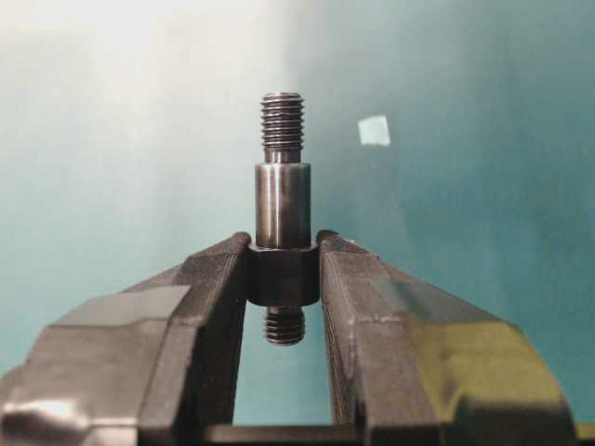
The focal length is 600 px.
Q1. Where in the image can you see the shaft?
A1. (284, 190)

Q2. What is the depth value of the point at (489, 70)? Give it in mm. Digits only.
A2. 237

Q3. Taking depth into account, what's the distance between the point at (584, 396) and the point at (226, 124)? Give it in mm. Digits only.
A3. 169

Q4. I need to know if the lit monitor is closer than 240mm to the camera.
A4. lit monitor not visible

